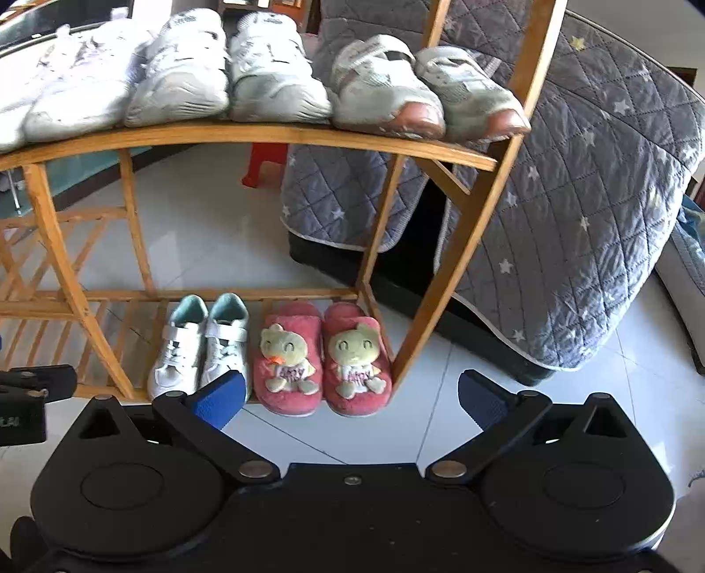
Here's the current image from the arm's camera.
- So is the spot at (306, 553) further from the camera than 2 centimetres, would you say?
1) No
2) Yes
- 2)
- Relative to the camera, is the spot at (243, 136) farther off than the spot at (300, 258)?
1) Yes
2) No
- 2)
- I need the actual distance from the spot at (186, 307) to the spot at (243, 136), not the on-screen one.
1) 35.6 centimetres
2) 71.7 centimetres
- 1)
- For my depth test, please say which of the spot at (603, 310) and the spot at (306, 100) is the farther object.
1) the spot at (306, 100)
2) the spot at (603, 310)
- 2)
